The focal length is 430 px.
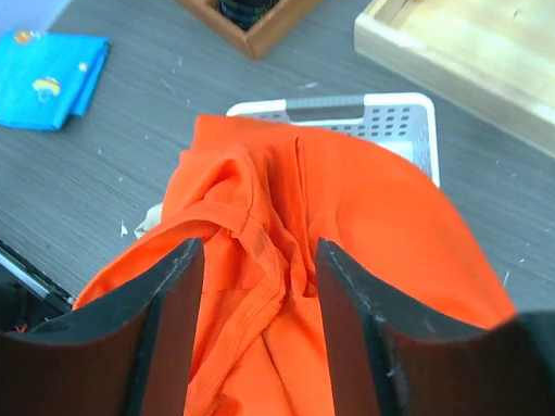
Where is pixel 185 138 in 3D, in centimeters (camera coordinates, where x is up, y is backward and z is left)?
(9.0, -54.7, 11.9)

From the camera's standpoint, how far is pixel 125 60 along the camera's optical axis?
603 millimetres

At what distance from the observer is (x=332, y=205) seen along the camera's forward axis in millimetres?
276

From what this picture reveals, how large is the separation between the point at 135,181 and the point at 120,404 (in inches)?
19.89

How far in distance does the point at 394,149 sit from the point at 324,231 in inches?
9.96

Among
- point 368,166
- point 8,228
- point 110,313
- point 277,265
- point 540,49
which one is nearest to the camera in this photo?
point 110,313

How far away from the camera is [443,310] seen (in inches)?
9.93

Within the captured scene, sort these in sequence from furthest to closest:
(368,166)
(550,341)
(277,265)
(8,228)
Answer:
(8,228) > (368,166) > (277,265) > (550,341)

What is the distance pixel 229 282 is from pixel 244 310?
20mm

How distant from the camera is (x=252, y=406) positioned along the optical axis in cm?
26.1

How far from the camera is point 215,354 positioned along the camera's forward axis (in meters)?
0.262

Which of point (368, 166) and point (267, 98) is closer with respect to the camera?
point (368, 166)

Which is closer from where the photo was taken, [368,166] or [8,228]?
[368,166]

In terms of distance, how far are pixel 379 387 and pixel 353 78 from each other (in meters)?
0.500

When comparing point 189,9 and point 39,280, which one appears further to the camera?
point 189,9

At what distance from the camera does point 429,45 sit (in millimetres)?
515

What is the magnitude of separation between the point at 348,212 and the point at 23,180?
19.67 inches

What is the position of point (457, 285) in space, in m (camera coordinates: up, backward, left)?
(-0.045, -0.254, -0.106)

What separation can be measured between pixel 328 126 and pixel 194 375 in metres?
0.301

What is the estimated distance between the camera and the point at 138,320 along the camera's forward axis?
0.079 m

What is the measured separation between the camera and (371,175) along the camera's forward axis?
29.1cm

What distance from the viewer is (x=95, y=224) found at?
1.758ft

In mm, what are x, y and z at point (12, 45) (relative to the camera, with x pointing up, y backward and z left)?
(250, -630, 406)
